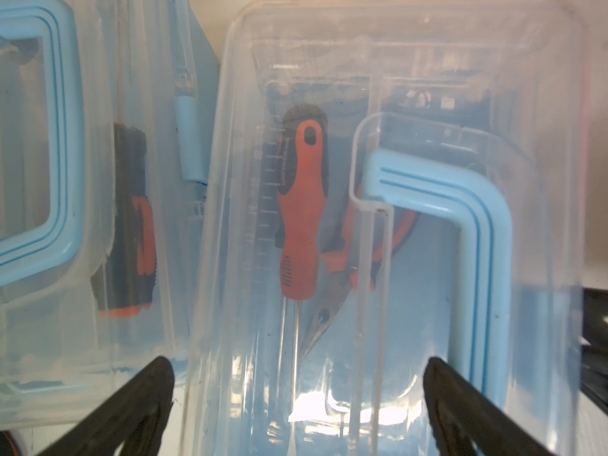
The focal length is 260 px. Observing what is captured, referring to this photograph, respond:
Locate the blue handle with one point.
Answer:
(480, 244)

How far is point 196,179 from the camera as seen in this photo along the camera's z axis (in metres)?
0.149

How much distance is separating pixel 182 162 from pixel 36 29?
0.080 meters

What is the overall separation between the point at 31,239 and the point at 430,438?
28.0 cm

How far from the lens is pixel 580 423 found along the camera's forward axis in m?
0.197

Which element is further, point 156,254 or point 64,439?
point 156,254

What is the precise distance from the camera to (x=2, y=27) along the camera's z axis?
0.121 meters

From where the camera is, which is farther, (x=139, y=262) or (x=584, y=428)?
(x=584, y=428)

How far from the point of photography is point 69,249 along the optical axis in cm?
10.7

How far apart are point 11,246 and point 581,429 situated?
0.375 meters

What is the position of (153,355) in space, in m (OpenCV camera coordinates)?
(-0.084, 0.066, 0.140)

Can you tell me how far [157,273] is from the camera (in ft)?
0.462

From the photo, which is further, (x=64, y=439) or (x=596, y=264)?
(x=596, y=264)

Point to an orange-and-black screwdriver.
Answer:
(300, 205)

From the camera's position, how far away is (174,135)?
0.148m

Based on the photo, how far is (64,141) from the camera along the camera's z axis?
107mm

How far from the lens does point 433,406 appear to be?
0.090 meters

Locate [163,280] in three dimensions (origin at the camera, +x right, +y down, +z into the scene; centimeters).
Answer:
(-8.0, 2.8, 14.3)
